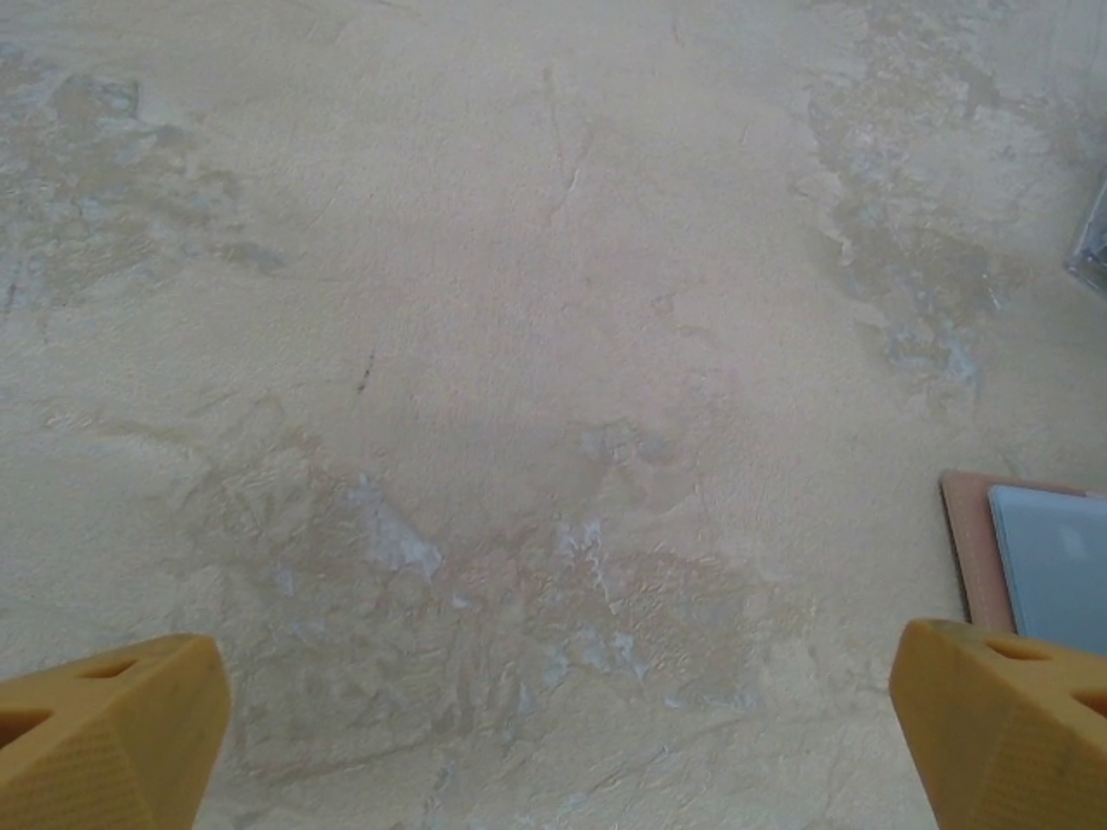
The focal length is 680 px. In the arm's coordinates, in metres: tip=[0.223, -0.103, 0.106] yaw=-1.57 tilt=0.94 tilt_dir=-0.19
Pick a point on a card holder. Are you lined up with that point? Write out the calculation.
Card holder: at (969, 550)
Going straight down, the gripper lands at: (460, 695)
Offset right in the image ≈ 0.166 m
Offset up in the image ≈ 0.047 m
Image right, in the arm's axes = (cos(yaw), sin(yaw)) = (cos(-1.57), sin(-1.57)) = (0.001, -1.000)
Image up, in the arm's axes = (-sin(yaw), cos(yaw)) = (1.000, 0.001)
Move = offset right · image right + offset up · image up = 0.166 · (0.001, -1.000) + 0.047 · (1.000, 0.001) = (0.047, -0.166) m
New position = tip + move = (0.223, -0.103) + (0.047, -0.166) = (0.270, -0.269) m
Length of the move = √(0.047² + (-0.166)²) = 0.173 m
Lined up (within 0.02 m)? 0.173 ≥ 0.02, so no
